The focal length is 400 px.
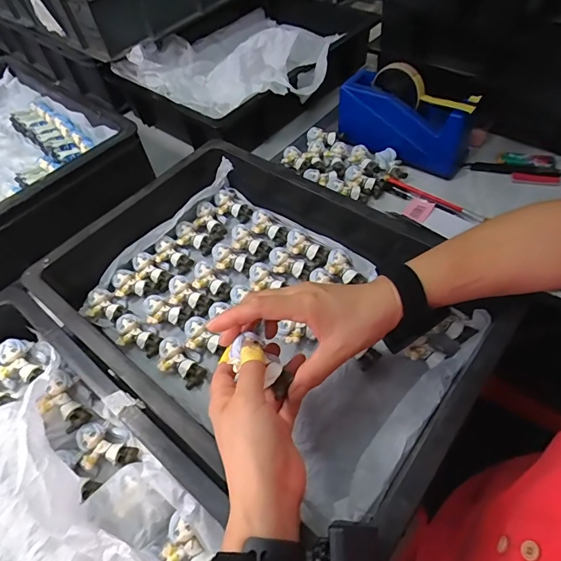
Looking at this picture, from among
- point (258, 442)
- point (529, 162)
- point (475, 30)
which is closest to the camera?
point (258, 442)

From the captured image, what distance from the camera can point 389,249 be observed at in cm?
46.7

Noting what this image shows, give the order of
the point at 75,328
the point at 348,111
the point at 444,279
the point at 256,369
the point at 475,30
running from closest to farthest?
the point at 256,369, the point at 444,279, the point at 75,328, the point at 475,30, the point at 348,111

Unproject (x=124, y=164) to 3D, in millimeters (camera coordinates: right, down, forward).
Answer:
(-220, -164, 566)

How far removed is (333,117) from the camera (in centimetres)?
62.4

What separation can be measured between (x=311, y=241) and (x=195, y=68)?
40.8 centimetres

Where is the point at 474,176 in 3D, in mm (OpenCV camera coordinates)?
(260, -139, 529)

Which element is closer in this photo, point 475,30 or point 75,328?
point 75,328

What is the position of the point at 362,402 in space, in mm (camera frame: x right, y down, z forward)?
(83, 124, 406)

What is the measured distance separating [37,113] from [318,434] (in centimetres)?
65.7

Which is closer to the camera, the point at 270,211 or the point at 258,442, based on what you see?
the point at 258,442

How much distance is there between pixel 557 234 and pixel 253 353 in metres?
0.254

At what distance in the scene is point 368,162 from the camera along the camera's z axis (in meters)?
0.566

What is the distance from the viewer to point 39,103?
0.664m

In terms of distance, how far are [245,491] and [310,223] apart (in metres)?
0.351

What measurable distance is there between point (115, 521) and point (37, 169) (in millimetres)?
479

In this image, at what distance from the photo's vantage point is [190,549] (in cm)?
32.8

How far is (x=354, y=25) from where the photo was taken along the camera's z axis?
643mm

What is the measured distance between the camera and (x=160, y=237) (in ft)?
1.739

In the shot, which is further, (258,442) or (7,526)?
(7,526)

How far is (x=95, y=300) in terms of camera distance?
1.610 feet

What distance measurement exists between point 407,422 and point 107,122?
0.541m

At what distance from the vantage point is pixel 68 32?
662 mm
